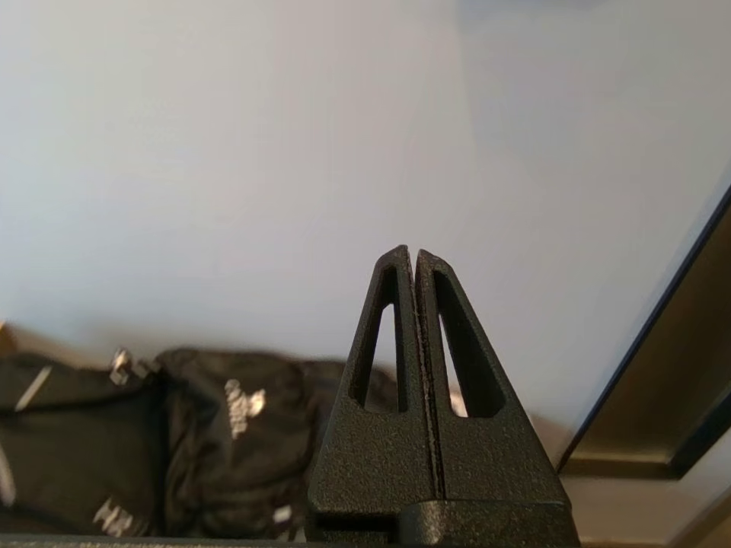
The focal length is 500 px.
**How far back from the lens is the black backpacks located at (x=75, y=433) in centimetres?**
60.7

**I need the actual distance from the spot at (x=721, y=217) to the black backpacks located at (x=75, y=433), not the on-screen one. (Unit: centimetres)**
86.2

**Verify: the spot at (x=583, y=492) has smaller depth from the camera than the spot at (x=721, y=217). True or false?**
false

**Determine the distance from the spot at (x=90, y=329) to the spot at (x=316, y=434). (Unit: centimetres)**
40.4

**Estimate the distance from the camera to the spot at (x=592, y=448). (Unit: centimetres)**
105.5

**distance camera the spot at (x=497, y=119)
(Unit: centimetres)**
55.6

